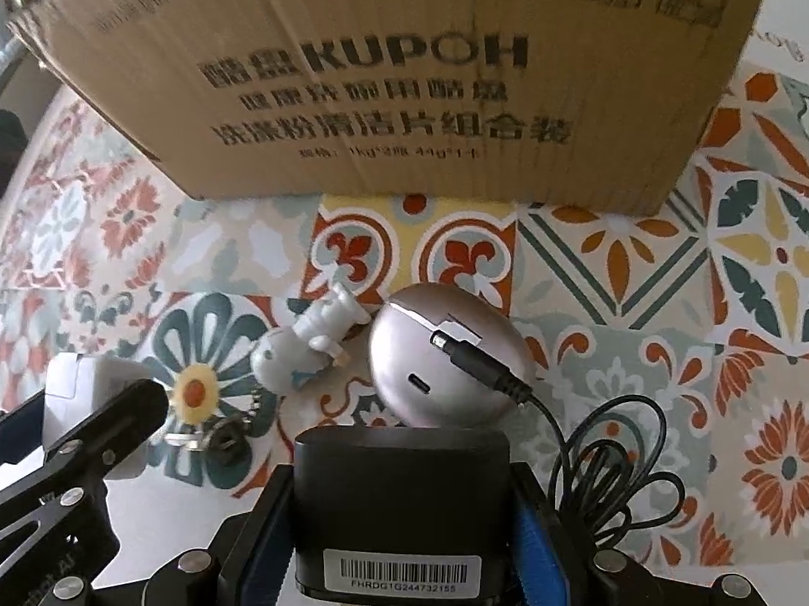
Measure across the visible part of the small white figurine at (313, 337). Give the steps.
True span ≈ 4.9 cm
Opposite edges: (257, 380), (359, 304)
Apparent span = sqrt((359 - 257)^2 + (380 - 304)^2) = 127 px
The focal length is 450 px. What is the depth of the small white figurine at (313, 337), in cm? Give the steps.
Depth = focal length * true span / apparent span = 450 * 4.9 / 127 = 17.4 cm
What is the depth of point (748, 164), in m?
0.167
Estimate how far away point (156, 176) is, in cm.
24.0
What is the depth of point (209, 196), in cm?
21.1
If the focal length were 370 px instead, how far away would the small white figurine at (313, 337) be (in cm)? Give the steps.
Depth = focal length * true span / apparent span = 370 * 4.9 / 127 = 14.3 cm
